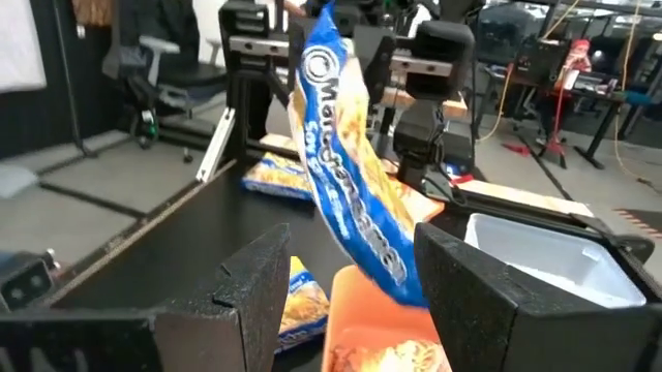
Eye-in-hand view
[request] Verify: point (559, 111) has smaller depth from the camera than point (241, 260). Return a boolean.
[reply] false
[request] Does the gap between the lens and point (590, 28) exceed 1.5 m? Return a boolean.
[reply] true
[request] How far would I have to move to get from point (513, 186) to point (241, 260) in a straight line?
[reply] 3.29 m
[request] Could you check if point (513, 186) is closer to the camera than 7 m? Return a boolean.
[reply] true
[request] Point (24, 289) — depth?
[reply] 0.32 m
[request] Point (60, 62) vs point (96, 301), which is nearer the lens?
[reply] point (96, 301)
